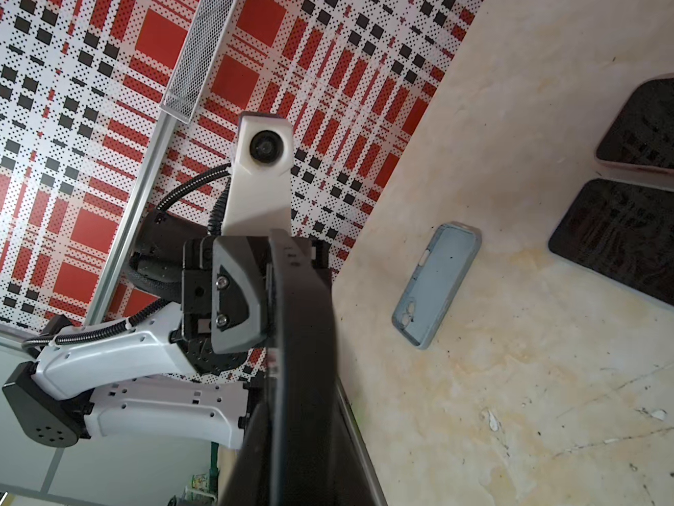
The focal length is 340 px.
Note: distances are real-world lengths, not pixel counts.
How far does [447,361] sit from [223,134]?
517 mm

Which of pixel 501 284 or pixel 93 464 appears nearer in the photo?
pixel 501 284

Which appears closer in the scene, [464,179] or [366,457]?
[366,457]

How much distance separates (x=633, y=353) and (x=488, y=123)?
31.7cm

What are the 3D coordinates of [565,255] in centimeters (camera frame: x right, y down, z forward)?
(19.5, 0.0, 33.1)

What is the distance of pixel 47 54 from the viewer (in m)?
0.50

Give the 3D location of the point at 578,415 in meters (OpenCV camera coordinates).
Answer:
(0.175, 0.111, 0.290)

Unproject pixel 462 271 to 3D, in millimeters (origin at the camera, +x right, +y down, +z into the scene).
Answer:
(142, 19, 428)

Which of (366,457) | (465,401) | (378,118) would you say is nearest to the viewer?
(465,401)

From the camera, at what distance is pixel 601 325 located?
29.9cm

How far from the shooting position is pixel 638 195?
0.985ft

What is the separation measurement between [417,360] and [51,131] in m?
0.69

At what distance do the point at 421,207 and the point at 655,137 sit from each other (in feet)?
0.93

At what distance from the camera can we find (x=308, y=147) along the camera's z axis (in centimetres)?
68.1

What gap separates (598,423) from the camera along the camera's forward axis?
0.914 feet

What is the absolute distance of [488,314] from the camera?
0.39 meters

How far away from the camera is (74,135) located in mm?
550

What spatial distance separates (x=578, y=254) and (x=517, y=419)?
14.1 cm

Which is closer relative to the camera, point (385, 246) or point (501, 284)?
point (501, 284)

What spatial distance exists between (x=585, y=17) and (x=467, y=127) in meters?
0.16

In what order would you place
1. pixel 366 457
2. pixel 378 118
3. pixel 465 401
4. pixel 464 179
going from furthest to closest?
pixel 378 118 > pixel 464 179 > pixel 366 457 > pixel 465 401

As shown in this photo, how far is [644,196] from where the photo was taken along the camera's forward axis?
297 mm

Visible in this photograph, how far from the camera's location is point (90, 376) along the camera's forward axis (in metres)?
0.35
